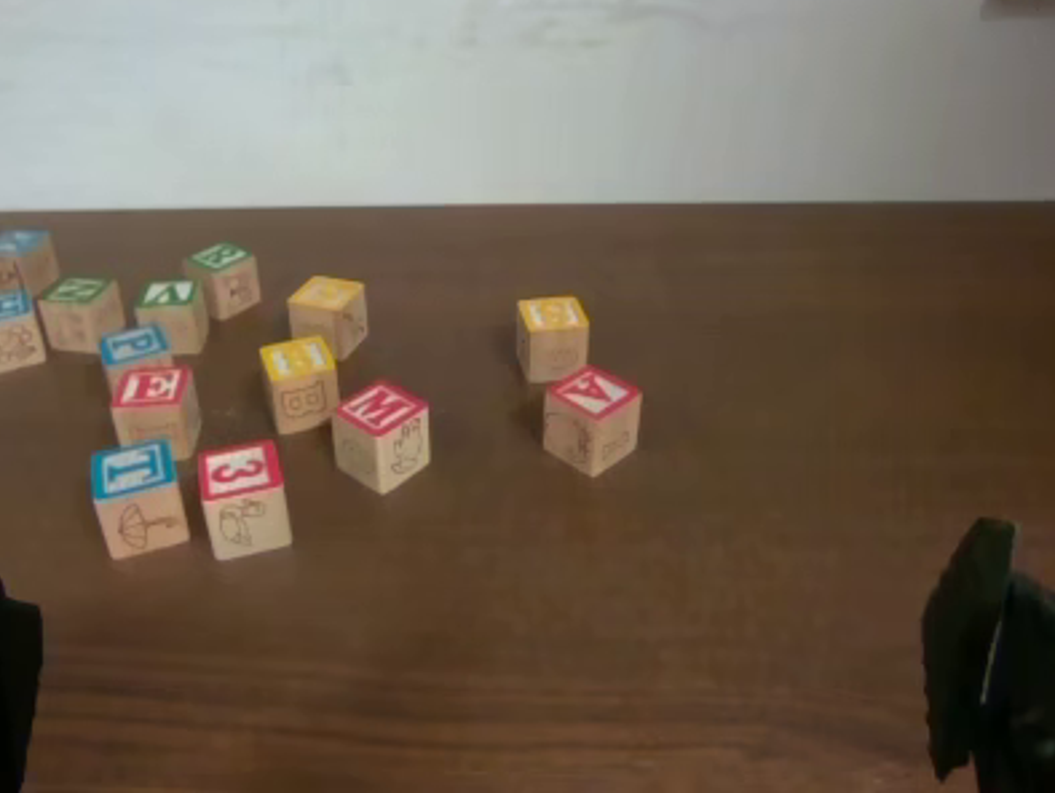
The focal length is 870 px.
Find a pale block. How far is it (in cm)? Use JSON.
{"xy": [590, 429], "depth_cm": 36.0}
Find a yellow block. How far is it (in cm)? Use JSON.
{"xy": [298, 360], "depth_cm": 39.9}
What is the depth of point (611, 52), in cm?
57.3
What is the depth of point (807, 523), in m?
0.342
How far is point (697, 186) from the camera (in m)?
0.620
